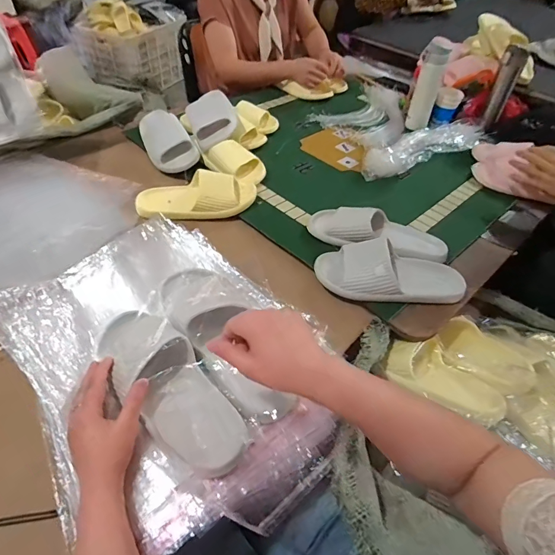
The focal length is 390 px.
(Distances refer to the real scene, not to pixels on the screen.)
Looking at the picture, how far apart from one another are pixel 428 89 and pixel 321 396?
102.5cm

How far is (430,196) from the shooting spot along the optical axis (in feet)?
2.976

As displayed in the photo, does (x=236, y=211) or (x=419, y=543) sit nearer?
(x=419, y=543)

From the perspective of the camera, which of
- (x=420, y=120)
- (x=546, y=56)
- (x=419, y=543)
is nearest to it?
(x=419, y=543)

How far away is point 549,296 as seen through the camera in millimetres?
1037

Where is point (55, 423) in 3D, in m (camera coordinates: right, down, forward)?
(-0.282, 0.186, 0.492)

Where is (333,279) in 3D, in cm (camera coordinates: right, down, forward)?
(9.9, 0.4, 68.5)

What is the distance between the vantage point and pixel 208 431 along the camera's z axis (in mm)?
465

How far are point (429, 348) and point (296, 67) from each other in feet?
3.329

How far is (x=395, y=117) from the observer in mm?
1242

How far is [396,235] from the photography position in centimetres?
78.8

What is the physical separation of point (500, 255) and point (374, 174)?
0.352 m

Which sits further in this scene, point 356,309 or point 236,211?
point 236,211

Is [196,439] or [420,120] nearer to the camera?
[196,439]

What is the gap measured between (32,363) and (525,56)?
1.375 meters

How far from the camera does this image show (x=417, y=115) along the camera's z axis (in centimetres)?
114.6

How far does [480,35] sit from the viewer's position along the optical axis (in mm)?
1336

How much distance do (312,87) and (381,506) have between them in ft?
3.944

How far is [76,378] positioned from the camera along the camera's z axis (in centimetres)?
52.9

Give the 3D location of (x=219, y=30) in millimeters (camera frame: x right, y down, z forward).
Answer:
(-196, -829, 1298)

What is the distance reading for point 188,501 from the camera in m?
0.430

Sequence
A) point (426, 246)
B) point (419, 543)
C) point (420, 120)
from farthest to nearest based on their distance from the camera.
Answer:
point (420, 120) → point (426, 246) → point (419, 543)

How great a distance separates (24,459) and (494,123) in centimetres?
139.1
